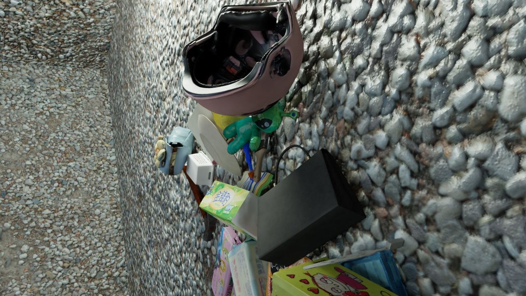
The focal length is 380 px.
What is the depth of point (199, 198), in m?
1.23
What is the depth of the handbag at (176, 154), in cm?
124.0
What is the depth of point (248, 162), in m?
0.87
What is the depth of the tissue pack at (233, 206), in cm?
86.2
